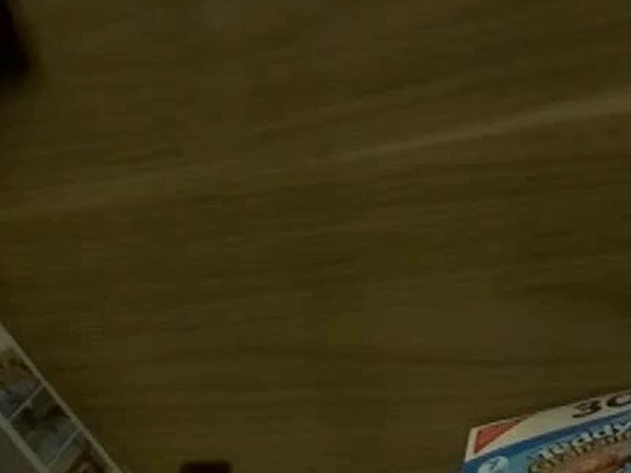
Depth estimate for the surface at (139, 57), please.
545 mm
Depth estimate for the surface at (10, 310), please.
599 mm
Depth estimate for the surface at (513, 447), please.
487 mm
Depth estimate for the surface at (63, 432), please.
584 mm
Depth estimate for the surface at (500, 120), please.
504 mm
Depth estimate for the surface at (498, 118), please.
503 mm
